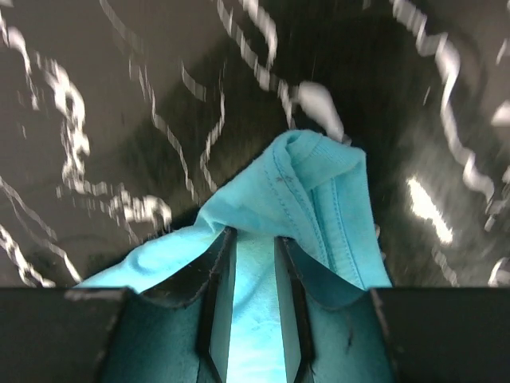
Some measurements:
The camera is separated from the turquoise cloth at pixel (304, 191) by five inches.
